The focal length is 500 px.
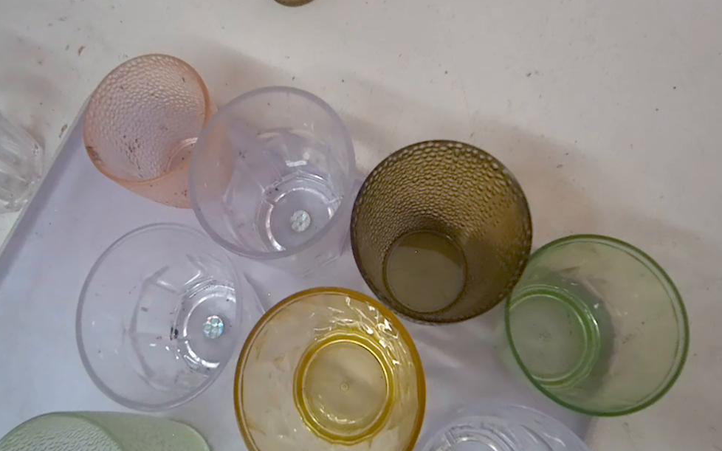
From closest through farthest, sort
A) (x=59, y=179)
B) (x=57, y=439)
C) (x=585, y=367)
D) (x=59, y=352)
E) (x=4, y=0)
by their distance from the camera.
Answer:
(x=57, y=439)
(x=585, y=367)
(x=59, y=352)
(x=59, y=179)
(x=4, y=0)

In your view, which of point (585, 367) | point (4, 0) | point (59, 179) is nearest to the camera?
point (585, 367)

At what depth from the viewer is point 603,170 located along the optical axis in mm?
329

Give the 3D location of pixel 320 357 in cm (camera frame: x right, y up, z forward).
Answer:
(-2.7, -7.6, 29.9)

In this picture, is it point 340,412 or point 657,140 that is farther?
point 657,140

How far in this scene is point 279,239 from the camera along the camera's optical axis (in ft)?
1.062

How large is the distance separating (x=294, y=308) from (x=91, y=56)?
11.04 inches

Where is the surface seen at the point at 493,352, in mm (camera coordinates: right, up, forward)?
(76, -71, 301)

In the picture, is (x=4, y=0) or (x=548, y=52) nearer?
(x=548, y=52)

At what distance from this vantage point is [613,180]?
1.072 feet

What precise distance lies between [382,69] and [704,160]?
0.206 metres

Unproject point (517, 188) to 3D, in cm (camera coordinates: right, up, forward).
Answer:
(6.4, 1.4, 22.0)

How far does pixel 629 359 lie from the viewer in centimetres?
26.0

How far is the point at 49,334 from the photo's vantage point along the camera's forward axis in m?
0.315

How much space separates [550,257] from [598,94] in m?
0.148

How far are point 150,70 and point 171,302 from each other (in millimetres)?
132

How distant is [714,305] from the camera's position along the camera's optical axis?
0.304 metres

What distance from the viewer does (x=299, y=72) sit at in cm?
36.0

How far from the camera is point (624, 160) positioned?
0.330m

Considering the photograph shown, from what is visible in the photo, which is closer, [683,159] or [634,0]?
[683,159]

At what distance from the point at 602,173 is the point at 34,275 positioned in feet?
1.258

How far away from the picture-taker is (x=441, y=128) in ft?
1.122

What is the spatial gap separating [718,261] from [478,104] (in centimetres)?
16.4
